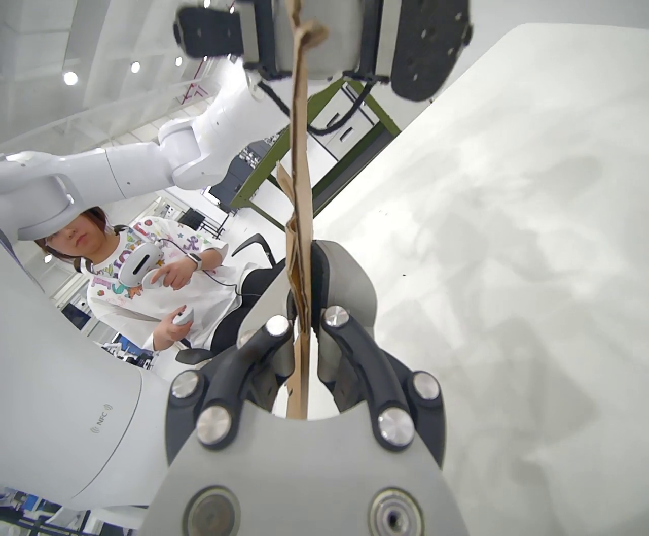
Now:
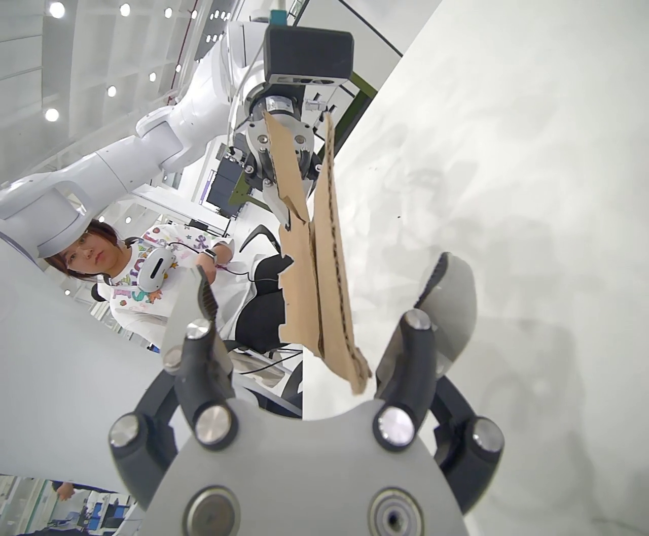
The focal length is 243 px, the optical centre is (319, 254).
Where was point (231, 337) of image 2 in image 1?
[206, 346]
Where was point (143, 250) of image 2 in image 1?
[131, 242]
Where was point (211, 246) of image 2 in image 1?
[201, 250]
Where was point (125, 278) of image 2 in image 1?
[108, 268]
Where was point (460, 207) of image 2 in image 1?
[470, 287]
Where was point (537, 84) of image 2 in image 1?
[571, 176]
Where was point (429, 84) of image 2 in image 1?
[454, 141]
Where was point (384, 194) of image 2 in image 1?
[390, 243]
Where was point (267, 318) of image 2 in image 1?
hidden
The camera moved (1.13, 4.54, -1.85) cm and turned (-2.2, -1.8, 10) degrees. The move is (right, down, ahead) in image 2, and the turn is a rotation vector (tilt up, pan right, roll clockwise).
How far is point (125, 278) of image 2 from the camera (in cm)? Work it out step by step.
Same point in image 1: (108, 268)
Lens distortion: too large to triangulate
Depth by eye ≈ 75.8 cm
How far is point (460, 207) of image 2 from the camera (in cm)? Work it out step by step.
Same point in image 1: (470, 287)
Lens distortion: small
Corrected for the turn = (470, 287) rotated by (2.2, 1.8, -10) degrees = (483, 250)
Parallax in y = 250 - 207 = 43 px
Pixels from centre = 250 - 254 = -4 px
Depth = (focal length × move down - pixels from centre × move ahead) / parallax = (243 × 4.54 - (-4) × (-1.85)) / 43 = (1103.22 - 7.4) / 43 = 1095.82 / 43 = 25.5 cm
